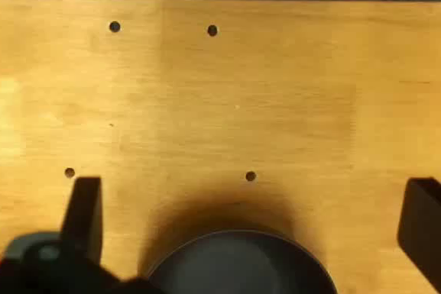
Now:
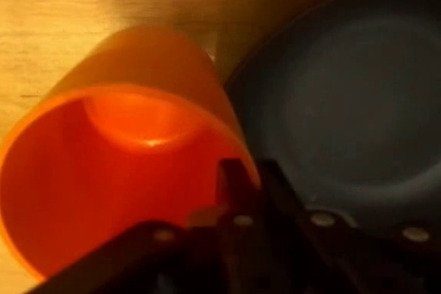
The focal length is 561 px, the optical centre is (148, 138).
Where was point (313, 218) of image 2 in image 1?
on the gripper
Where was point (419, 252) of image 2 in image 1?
on the gripper
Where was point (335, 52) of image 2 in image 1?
[217, 254]
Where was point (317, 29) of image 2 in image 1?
[206, 243]
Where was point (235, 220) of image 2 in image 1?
on the gripper
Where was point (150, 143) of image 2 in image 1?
out of view
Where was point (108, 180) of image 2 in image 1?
out of view
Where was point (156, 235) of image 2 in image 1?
on the gripper
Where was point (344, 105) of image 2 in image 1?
[224, 282]
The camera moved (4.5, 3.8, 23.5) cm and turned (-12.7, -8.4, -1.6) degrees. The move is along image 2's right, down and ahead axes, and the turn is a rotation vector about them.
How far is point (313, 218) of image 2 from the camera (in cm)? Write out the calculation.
Match in image 1: it moves with the camera, so can't triangulate
Depth: about 12.9 cm
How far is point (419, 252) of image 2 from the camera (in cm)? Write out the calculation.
Match in image 1: it moves with the camera, so can't triangulate
Depth: about 11.4 cm
